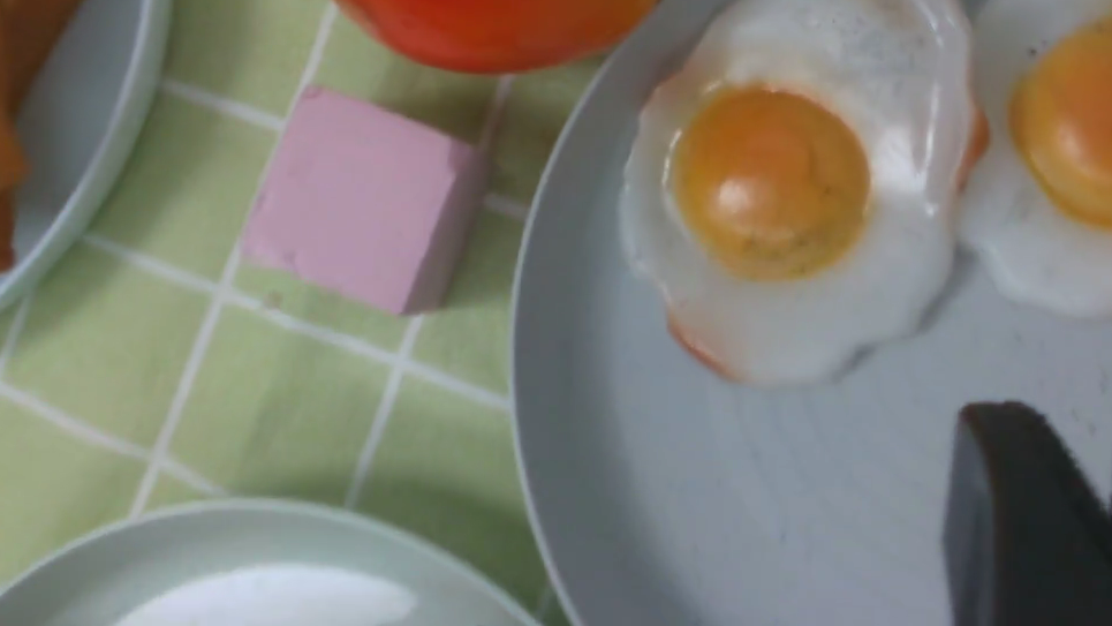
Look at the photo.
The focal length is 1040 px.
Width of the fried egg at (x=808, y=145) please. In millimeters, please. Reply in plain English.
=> The real width of the fried egg at (x=808, y=145) is roughly 76 millimeters.
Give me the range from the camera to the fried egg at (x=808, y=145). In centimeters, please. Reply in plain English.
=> The fried egg at (x=808, y=145) has a depth from the camera of 20.3 centimeters.
